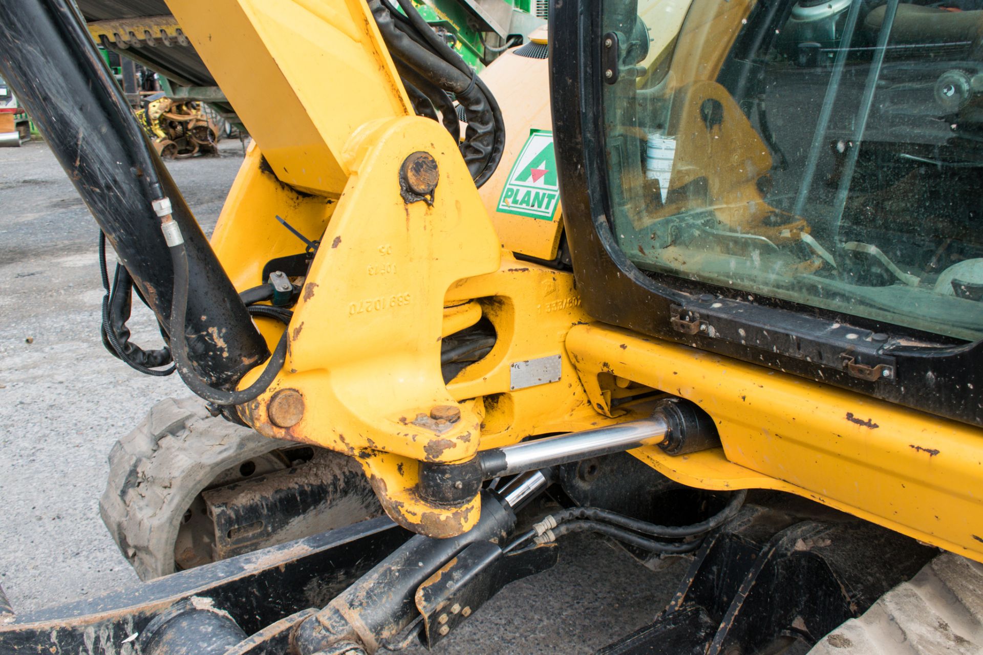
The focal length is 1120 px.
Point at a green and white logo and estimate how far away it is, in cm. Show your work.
Location: (533, 180)
Opposite edges: (525, 215), (543, 130)
Span in the image = sqrt((543 - 525)^2 + (215 - 130)^2) = 87 px
Actual span: about 19.8 cm
Distance from the camera = focal length * actual span / span in the image = 1120 * 19.8 / 87 = 254.9 cm
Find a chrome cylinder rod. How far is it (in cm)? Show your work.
Location: (573, 446)
Opposite edges: (483, 465), (667, 426)
Span in the image = sqrt((667 - 483)^2 + (465 - 426)^2) = 188 px
Actual span: about 37.5 cm
Distance from the camera = focal length * actual span / span in the image = 1120 * 37.5 / 188 = 223.4 cm
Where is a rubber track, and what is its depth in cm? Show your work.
Location: (168, 476)
Opposite edges: (117, 545), (215, 417)
Span in the image = sqrt((215 - 117)^2 + (545 - 417)^2) = 161 px
Actual span: about 36.0 cm
Distance from the camera = focal length * actual span / span in the image = 1120 * 36.0 / 161 = 250.4 cm
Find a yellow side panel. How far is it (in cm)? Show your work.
Location: (519, 121)
Opposite edges: (511, 50), (525, 254)
Span in the image = sqrt((525 - 511)^2 + (254 - 50)^2) = 204 px
Actual span: about 48.2 cm
Distance from the camera = focal length * actual span / span in the image = 1120 * 48.2 / 204 = 264.6 cm
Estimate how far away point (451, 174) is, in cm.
211.3
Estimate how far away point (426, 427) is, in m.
2.07
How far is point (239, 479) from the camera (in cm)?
260.0
